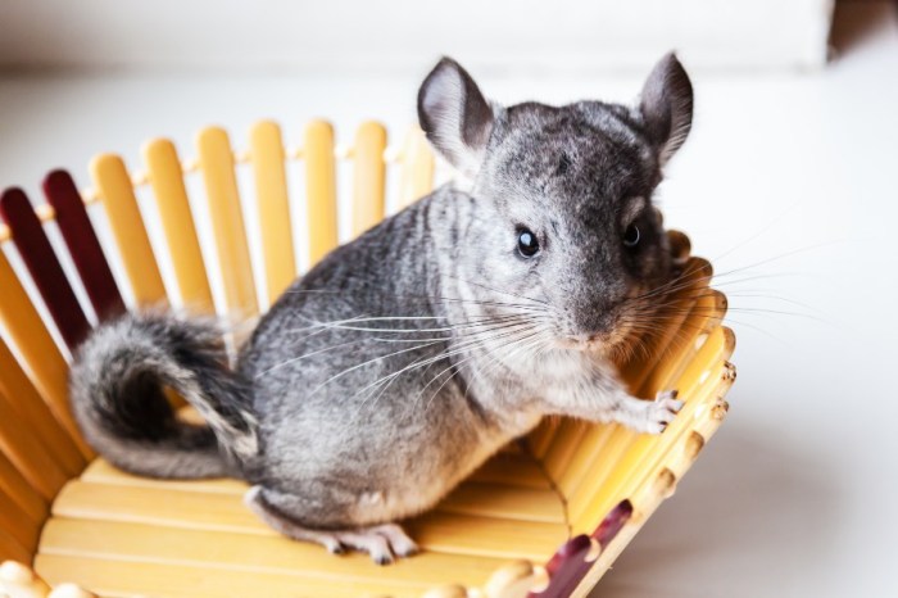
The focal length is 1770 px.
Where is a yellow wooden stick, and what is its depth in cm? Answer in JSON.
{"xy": [227, 221], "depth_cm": 63.9}
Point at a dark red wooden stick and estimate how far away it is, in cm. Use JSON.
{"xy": [84, 244], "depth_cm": 61.3}
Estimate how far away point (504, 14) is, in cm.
82.7
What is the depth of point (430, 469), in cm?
55.6
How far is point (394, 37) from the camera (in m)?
0.838
